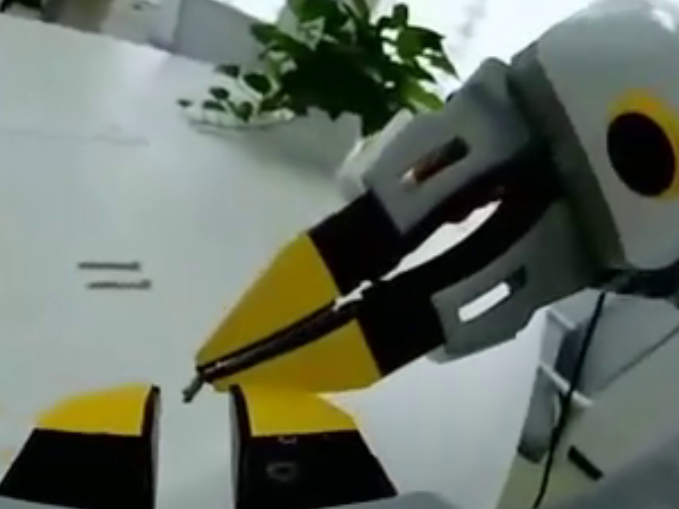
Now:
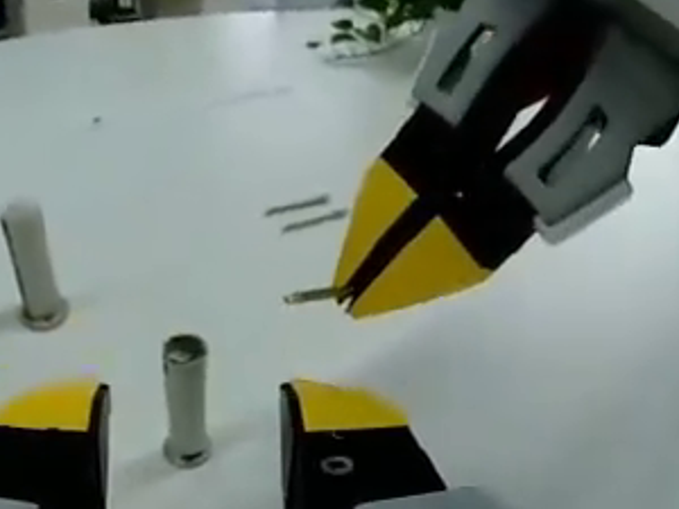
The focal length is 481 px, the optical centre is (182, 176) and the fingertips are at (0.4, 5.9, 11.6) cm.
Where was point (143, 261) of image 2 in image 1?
out of view
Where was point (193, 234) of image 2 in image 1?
[9, 267]
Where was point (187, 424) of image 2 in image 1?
out of view
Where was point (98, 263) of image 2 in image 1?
out of view
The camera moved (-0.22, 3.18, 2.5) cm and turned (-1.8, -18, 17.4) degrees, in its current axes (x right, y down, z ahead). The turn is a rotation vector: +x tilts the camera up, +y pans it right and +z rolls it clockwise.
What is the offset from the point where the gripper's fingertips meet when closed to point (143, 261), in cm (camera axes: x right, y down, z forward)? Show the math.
In image 1: out of view, so can't triangulate
Depth: about 28.2 cm
Right of the camera = (x - centre x) * depth / focal length = (143 - 182) * 28.2 / 481 = -2.3 cm
Down from the camera = (y - centre y) * depth / focal length = (261 - 176) * 28.2 / 481 = 5.0 cm
From the fingertips = (right, down, depth) - fingertips = (-2.3, 5.0, 28.2) - (0.4, 5.9, 11.6) = (-2.7, -0.9, 16.6) cm
Would closing now pinch that exact spot? no
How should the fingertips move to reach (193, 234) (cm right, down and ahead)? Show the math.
In image 1: (9, 267)
Lens distortion: too large to triangulate
Depth: about 30.7 cm
Right of the camera = (x - centre x) * depth / focal length = (193 - 182) * 30.7 / 481 = 0.7 cm
Down from the camera = (y - centre y) * depth / focal length = (234 - 176) * 30.7 / 481 = 3.7 cm
From the fingertips = (right, down, depth) - fingertips = (0.7, 3.7, 30.7) - (0.4, 5.9, 11.6) = (0.3, -2.2, 19.1) cm
Would closing now pinch that exact spot? no
